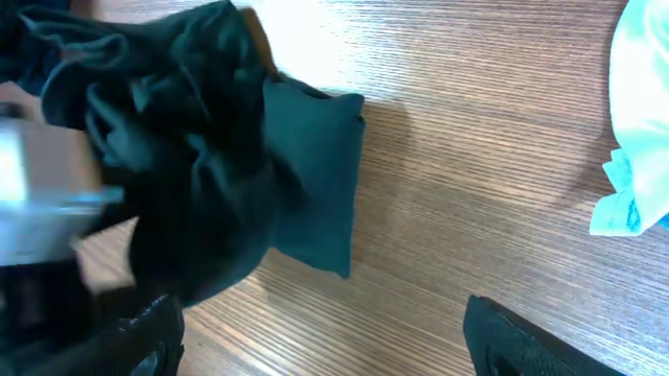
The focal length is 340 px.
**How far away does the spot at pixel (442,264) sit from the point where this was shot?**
Its depth is about 24.9 centimeters.

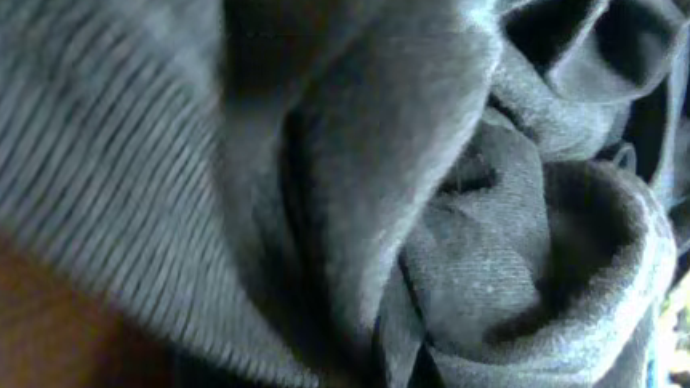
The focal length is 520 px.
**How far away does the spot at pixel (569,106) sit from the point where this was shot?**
Its depth is about 11.2 centimeters.

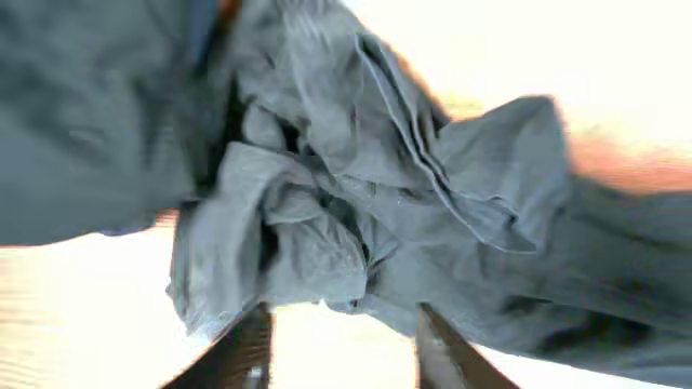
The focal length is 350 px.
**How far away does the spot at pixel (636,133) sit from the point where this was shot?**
Its depth is about 24.9 centimeters.

